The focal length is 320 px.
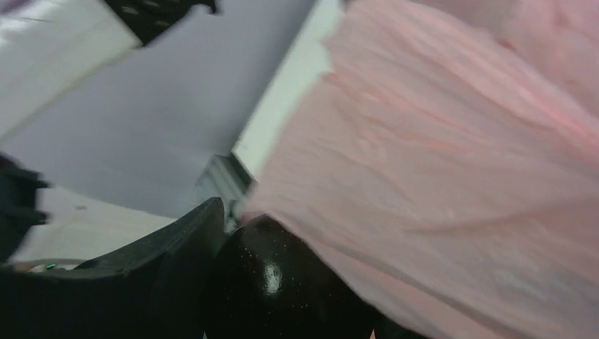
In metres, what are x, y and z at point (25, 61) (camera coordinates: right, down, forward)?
(-0.185, -0.073, 0.209)

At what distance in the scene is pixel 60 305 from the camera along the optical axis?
0.152 feet

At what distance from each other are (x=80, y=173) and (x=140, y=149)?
11.4 centimetres

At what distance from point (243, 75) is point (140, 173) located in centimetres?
30.2

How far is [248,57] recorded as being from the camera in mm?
652

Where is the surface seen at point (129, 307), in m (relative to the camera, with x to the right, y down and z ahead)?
(-0.032, 0.026, 0.060)

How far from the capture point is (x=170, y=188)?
72.9 centimetres

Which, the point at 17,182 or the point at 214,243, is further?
the point at 17,182

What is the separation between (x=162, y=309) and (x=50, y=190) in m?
0.331

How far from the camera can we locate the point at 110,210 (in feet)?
1.209

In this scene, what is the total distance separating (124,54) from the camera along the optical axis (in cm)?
23.2

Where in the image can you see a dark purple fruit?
(281, 291)

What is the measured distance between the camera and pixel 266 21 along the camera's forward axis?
0.630 metres

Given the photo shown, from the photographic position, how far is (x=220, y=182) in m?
0.699

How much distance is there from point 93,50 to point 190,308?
0.698 ft

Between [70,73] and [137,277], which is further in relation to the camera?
[70,73]

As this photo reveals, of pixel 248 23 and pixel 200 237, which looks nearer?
pixel 200 237

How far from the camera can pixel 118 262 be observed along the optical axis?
0.073 meters
